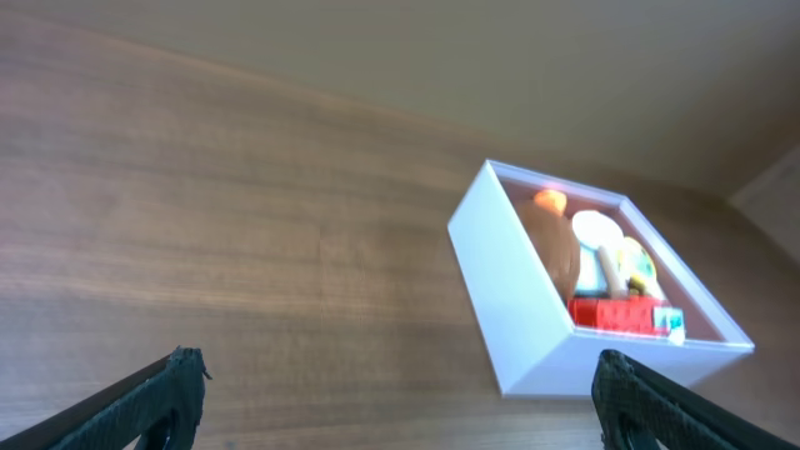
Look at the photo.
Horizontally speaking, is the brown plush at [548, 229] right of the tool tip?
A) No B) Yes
B
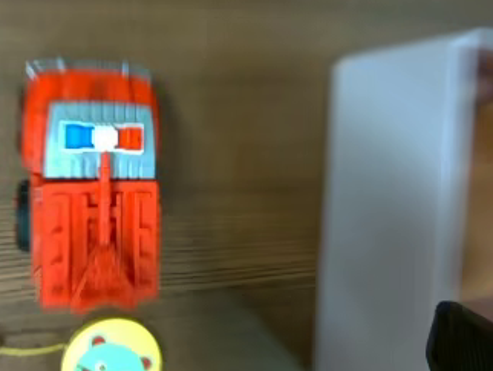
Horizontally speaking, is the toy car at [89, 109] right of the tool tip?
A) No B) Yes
A
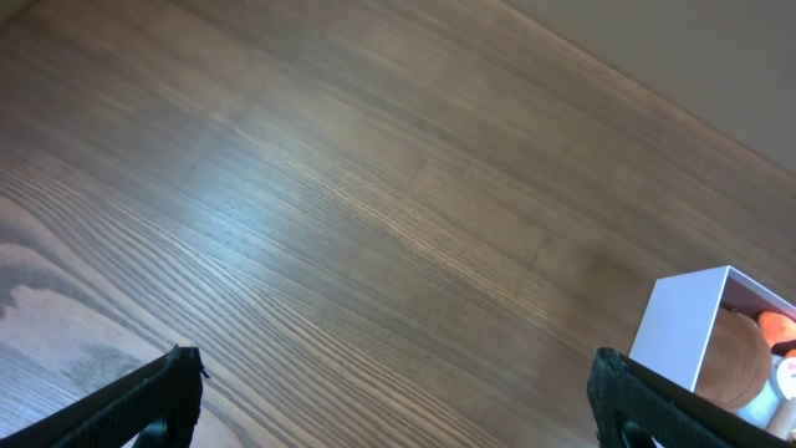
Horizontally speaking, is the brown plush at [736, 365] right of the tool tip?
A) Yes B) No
A
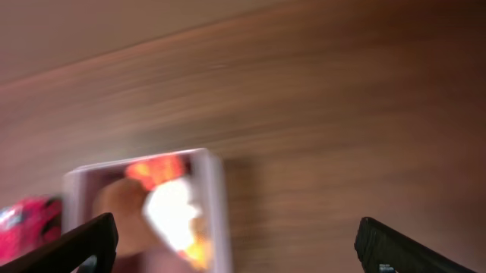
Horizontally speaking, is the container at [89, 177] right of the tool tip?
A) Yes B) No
B
